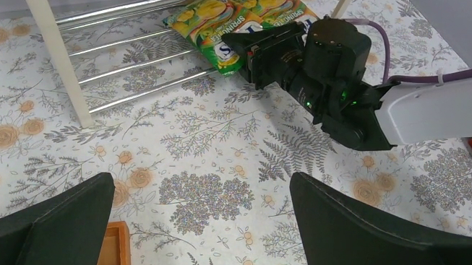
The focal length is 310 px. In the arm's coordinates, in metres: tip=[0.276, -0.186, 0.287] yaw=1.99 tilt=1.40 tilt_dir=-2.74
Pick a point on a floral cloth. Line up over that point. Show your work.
Floral cloth: pixel (204, 141)
Going straight down, the gripper lands at: (177, 261)
Gap right in the image ~ 0.032 m
Gap up in the image ~ 0.172 m
Image right, in the arm's axes = (cos(yaw), sin(yaw)) = (cos(1.99), sin(1.99)) = (-0.407, 0.913)
Image up, in the arm's axes = (-sin(yaw), cos(yaw)) = (-0.913, -0.407)
Move = gap right * image right + gap up * image up = 0.032 * (-0.407, 0.913) + 0.172 * (-0.913, -0.407) = (-0.170, -0.041) m
Goal = tip + move = (0.276, -0.186) + (-0.170, -0.041) = (0.106, -0.227) m
Distance to move = sqrt((-0.170)**2 + (-0.041)**2) = 0.175 m
Lined up already (within 0.02 m)? 0.175 >= 0.02, so no
